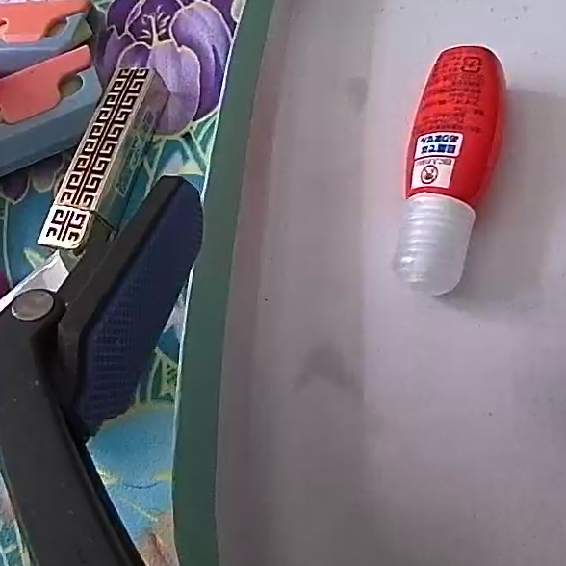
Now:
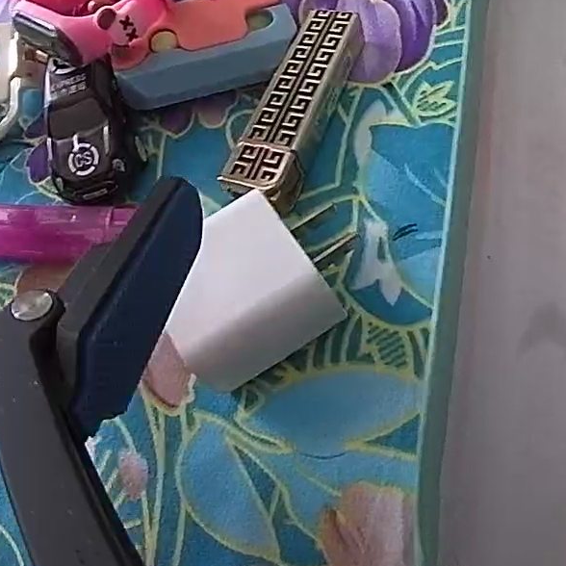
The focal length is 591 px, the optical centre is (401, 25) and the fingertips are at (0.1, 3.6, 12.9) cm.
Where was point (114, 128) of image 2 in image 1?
out of view
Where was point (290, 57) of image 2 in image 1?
[95, 119]
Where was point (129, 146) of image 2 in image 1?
out of view
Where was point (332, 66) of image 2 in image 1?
[129, 125]
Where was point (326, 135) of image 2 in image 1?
[132, 190]
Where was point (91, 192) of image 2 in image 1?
out of view
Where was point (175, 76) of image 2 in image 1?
[5, 149]
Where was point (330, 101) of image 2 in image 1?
[133, 157]
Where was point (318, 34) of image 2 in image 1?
[119, 94]
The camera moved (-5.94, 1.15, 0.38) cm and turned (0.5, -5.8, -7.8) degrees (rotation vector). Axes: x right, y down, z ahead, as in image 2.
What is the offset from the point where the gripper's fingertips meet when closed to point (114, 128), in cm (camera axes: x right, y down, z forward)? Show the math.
Same point in image 1: out of view, so can't triangulate
Estimated depth ≈ 18.3 cm
Right of the camera ≈ -9.8 cm
Down from the camera ≈ 3.5 cm
Offset = (right, down, depth) - fingertips = (-9.8, 3.5, 18.3) - (0.1, 3.6, 12.9) = (-9.9, -0.1, 5.4) cm
Would the fingertips close on that exact spot? no
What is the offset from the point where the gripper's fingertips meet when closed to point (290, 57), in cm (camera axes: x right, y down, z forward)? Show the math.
Same point in image 1: (95, 119)
Lens distortion: too large to triangulate
Estimated depth ≈ 20.6 cm
Right of the camera = (x - centre x) × depth / focal length = (290 - 401) × 20.6 / 591 = -3.9 cm
Down from the camera = (y - centre y) × depth / focal length = (57 - 25) × 20.6 / 591 = 1.1 cm
Offset = (right, down, depth) - fingertips = (-3.9, 1.1, 20.6) - (0.1, 3.6, 12.9) = (-4.0, -2.5, 7.7) cm
Would the fingertips close on that exact spot? no
